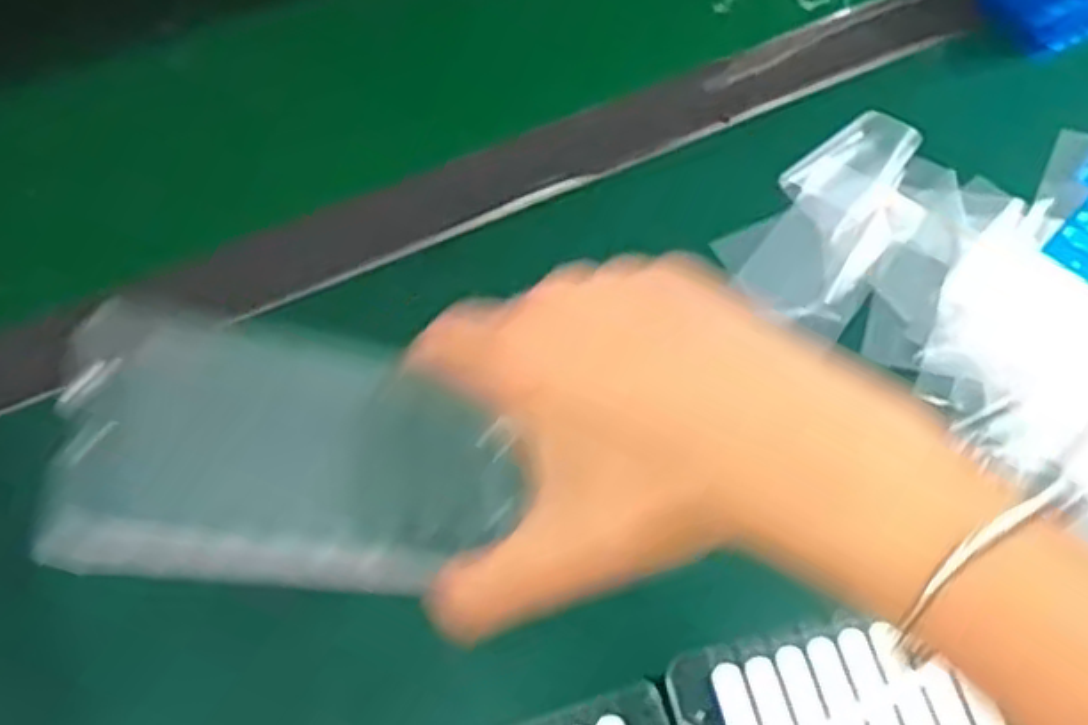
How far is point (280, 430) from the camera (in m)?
0.30
